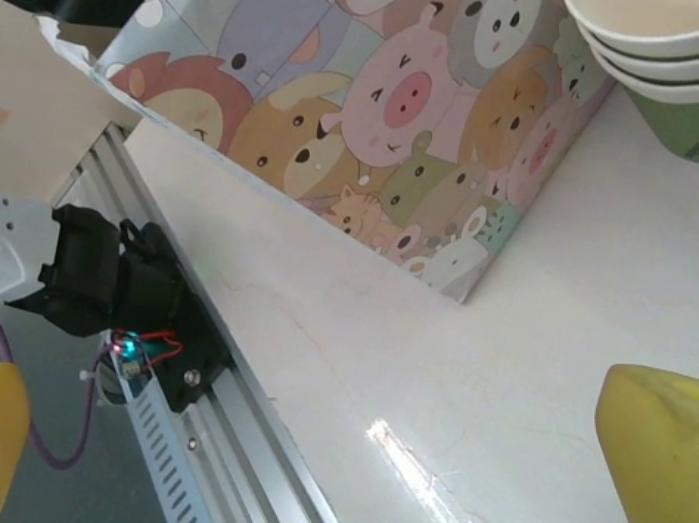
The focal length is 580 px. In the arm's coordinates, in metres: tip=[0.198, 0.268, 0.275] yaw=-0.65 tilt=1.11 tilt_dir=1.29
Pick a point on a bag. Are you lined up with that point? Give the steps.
Bag: pixel (397, 55)
Spot straight below the gripper: (631, 475)
Offset right in the picture ≈ -0.016 m
Offset up in the picture ≈ 0.142 m
Picture right, in the arm's axes = (cos(yaw), sin(yaw)) = (cos(-0.65), sin(-0.65)) = (0.796, -0.605)
Picture up, in the arm's axes = (-sin(yaw), cos(yaw)) = (0.605, 0.796)
Move = offset right · picture right + offset up · picture up = -0.016 · (0.796, -0.605) + 0.142 · (0.605, 0.796) = (0.073, 0.123) m
New position = tip + move = (0.198, 0.268) + (0.073, 0.123) = (0.271, 0.391) m
Distance to move = √(0.073² + 0.123²) = 0.143 m
Lined up (within 0.02 m)? 0.143 ≥ 0.02, so no
